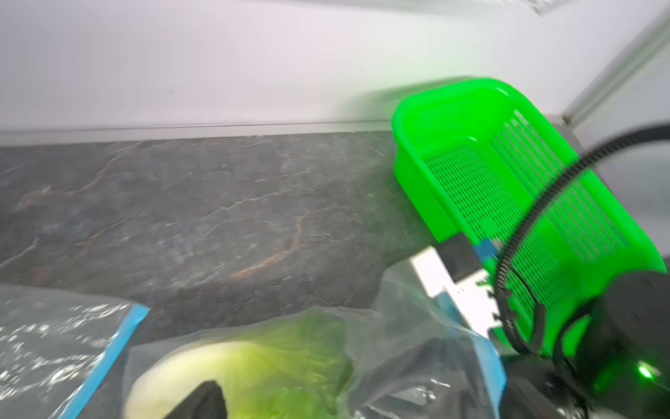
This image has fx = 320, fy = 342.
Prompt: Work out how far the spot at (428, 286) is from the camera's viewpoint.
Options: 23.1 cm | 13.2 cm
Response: 23.1 cm

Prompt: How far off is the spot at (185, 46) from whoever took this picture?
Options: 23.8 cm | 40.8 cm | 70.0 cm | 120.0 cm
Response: 40.8 cm

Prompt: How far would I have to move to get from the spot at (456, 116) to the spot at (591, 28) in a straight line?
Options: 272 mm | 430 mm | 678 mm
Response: 272 mm

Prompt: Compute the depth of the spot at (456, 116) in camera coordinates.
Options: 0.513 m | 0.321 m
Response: 0.513 m

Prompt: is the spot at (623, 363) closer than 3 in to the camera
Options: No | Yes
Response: No

